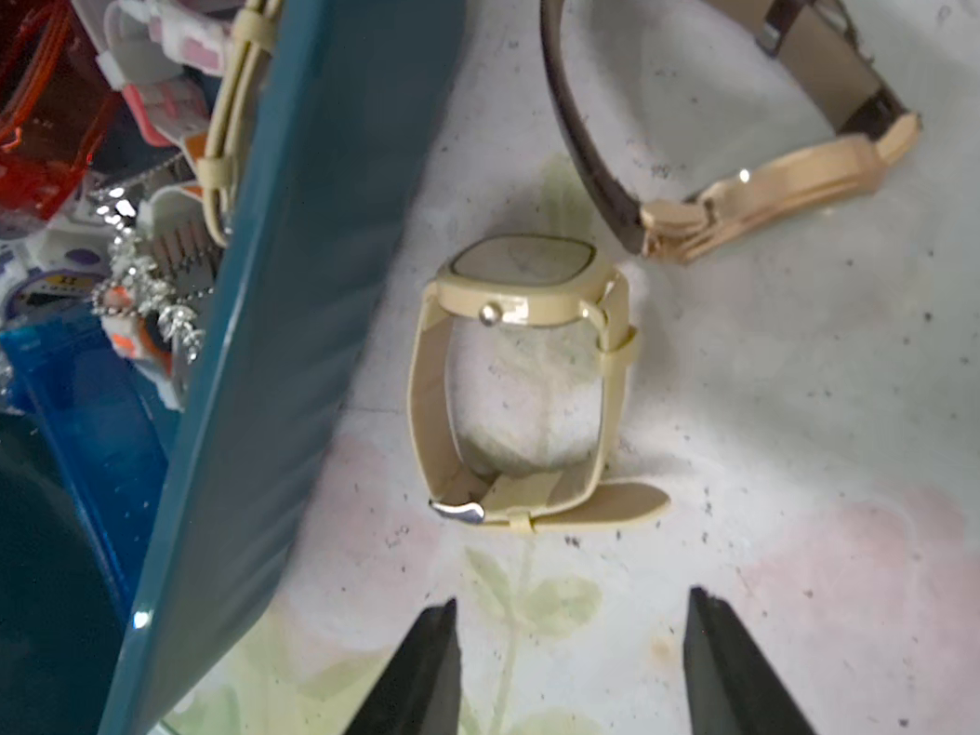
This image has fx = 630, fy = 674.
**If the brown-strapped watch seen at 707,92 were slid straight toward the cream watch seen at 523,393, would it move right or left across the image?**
left

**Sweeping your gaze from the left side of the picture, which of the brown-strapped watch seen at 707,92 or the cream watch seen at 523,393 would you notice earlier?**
the cream watch

